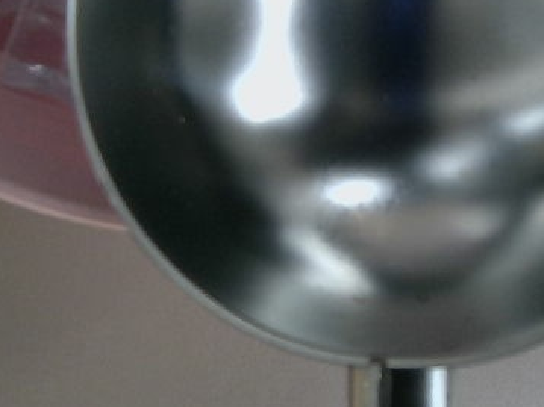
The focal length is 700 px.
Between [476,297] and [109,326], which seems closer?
[476,297]

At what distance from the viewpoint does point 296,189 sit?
4.90 inches

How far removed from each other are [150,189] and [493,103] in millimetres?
62

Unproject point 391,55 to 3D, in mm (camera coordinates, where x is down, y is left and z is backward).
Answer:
(-27, -21, -123)

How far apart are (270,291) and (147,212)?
2.5cm

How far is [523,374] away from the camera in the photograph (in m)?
0.28

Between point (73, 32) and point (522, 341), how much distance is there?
3.63 inches

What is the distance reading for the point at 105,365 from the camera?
0.836 feet

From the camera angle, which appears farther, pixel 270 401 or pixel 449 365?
pixel 270 401

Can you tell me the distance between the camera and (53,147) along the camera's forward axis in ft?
0.54

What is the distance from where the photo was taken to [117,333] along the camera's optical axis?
25.1 cm

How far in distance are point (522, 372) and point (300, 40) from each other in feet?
0.69

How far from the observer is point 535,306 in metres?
0.12

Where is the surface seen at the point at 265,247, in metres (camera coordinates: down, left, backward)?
(0.008, 0.001, -0.123)

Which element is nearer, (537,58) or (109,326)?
(537,58)

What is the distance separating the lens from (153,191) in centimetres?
12.3

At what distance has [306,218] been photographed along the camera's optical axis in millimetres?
123

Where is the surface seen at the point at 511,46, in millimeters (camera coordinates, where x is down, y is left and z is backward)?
(-28, -42, -119)

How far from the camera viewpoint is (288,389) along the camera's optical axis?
0.27 metres

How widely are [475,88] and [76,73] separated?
0.07 m
